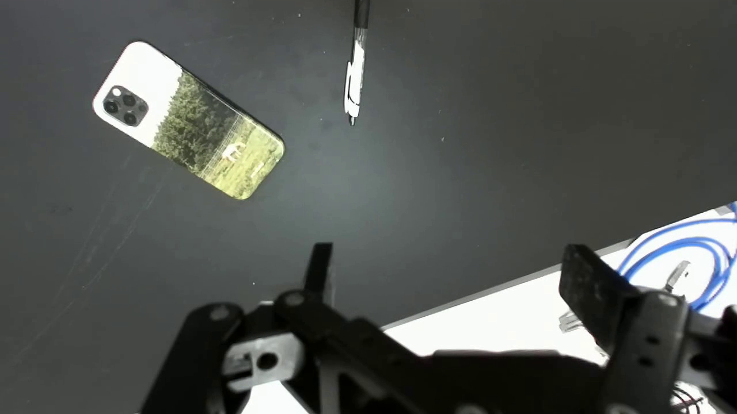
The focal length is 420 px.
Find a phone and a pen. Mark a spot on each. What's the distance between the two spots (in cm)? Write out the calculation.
Phone: at (154, 101), depth ≈ 35.6 cm
Pen: at (354, 73), depth ≈ 38.1 cm
Difference across the image ≈ 17.0 cm
Depth difference = 38.1 - 35.6 = 2.5 cm
Total distance = sqrt(difference across the image^2 + depth difference^2) = sqrt(17.0^2 + 2.5^2) = 17.2 cm
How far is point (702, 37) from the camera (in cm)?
44.1
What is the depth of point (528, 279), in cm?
56.5
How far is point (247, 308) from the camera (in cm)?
48.8
